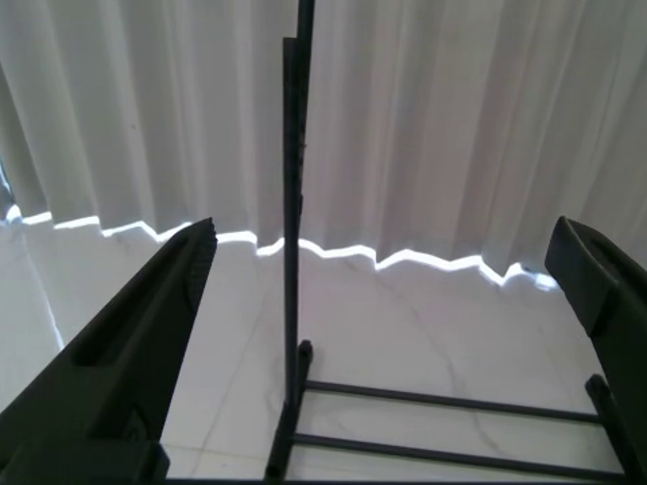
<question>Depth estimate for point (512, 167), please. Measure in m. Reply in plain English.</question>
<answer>From the viewpoint of this photo, point (512, 167) is 1.323 metres away.</answer>
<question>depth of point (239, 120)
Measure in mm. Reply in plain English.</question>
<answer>The depth of point (239, 120) is 1410 millimetres.</answer>
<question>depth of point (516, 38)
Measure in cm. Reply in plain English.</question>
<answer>The estimated depth of point (516, 38) from the camera is 115.7 centimetres.</answer>
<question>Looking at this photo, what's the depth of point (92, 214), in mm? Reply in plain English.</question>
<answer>Point (92, 214) has a depth from the camera of 1619 millimetres.</answer>
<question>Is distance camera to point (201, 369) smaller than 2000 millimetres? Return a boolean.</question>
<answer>true</answer>
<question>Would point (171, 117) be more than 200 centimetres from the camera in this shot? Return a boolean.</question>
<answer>false</answer>
